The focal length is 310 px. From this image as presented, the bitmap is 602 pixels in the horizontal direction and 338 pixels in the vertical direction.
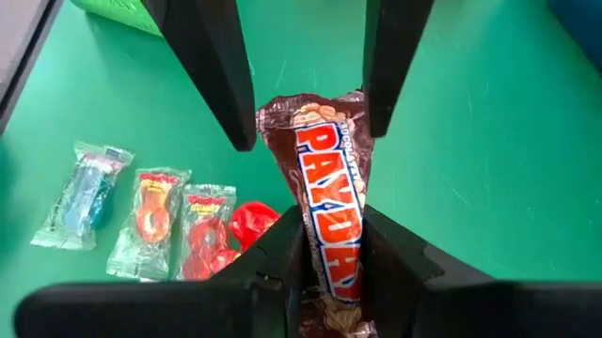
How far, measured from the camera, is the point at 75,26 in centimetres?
25.7

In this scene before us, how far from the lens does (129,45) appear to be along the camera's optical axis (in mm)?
252

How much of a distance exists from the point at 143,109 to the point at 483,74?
0.905ft

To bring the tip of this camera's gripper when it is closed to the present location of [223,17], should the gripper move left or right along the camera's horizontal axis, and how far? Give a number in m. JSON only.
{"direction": "left", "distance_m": 0.029}

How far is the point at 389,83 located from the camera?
7.3 centimetres

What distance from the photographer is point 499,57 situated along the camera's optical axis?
256mm

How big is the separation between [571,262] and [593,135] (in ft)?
0.340

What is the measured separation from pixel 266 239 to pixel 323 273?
2.1cm

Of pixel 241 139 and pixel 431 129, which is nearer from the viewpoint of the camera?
pixel 241 139

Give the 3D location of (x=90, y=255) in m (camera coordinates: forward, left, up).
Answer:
(0.203, 0.141, -0.059)

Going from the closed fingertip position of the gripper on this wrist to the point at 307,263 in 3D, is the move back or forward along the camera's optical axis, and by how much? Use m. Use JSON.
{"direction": "back", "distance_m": 0.021}

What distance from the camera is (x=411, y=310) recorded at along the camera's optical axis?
0.064 meters

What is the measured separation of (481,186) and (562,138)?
82 mm

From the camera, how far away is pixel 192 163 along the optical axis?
223 millimetres

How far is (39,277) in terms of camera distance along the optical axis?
199mm

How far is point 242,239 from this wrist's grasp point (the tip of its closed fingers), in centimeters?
10.7

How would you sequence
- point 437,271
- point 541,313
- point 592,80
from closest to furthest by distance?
1. point 541,313
2. point 437,271
3. point 592,80

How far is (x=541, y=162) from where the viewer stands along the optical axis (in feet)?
0.751

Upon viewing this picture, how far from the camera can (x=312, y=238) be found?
8.5 cm

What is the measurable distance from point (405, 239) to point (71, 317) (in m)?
0.066

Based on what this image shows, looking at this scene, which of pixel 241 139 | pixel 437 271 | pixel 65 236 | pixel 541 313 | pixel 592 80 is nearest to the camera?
pixel 541 313

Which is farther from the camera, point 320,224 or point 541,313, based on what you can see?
point 320,224

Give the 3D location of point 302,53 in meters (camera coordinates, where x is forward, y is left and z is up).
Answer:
(0.253, -0.002, 0.096)

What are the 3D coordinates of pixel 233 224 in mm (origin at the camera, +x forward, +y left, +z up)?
(203, 44, -38)

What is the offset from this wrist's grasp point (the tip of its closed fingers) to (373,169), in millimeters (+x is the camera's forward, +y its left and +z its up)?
(116, -44, 17)

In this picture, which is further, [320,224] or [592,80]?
[592,80]
